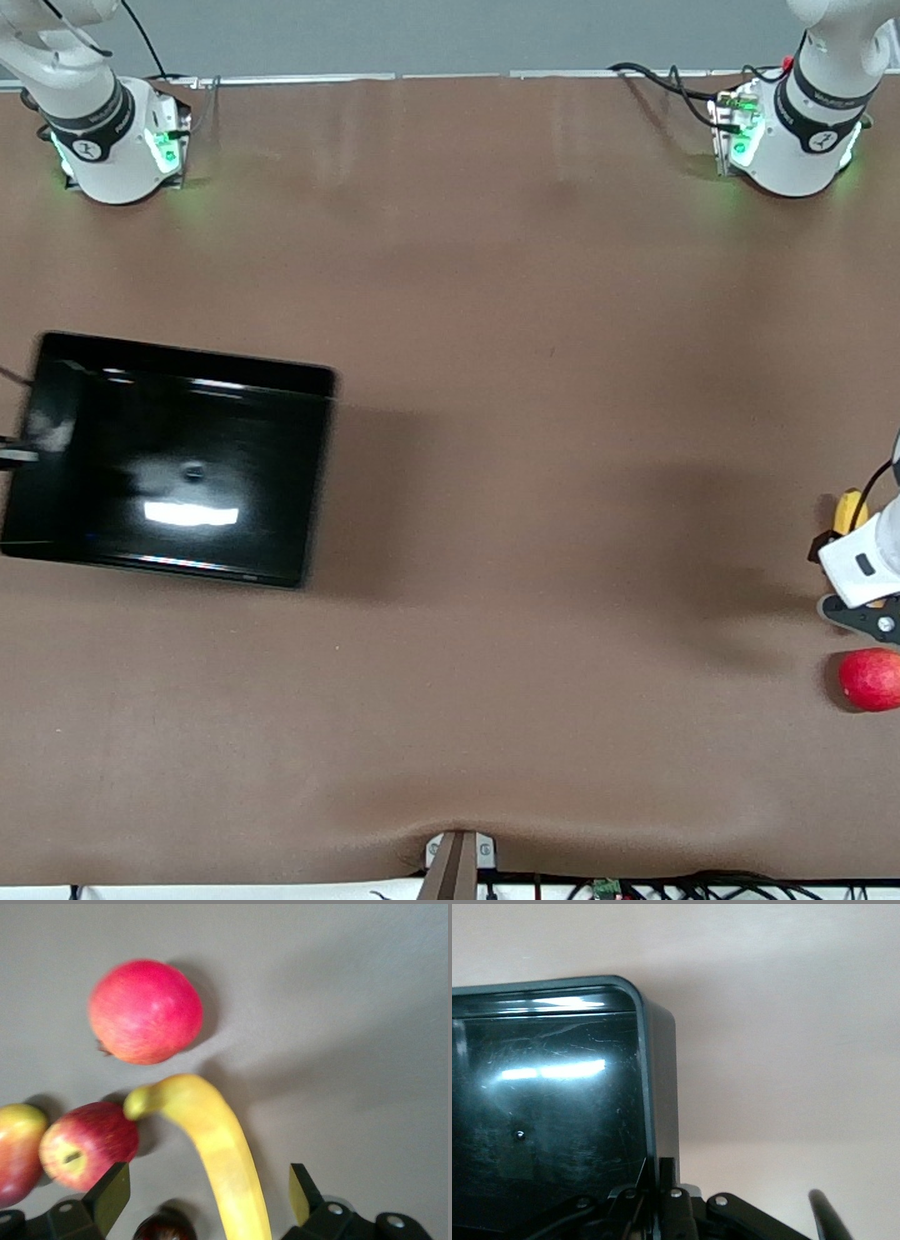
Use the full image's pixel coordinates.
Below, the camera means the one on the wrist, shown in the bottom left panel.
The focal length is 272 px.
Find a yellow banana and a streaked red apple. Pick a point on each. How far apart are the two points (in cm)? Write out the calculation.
Yellow banana: pixel (218, 1142), depth ≈ 20.6 cm
Streaked red apple: pixel (88, 1142), depth ≈ 20.8 cm
Gap in the image plane ≈ 10.1 cm
Depth gap = 20.8 − 20.6 = 0.2 cm
Straight-line distance = √(gap in the image plane² + depth gap²) = √(10.1² + 0.2²) = 10.1 cm
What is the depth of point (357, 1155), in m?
0.232
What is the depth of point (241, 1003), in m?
0.222
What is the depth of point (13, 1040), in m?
0.274
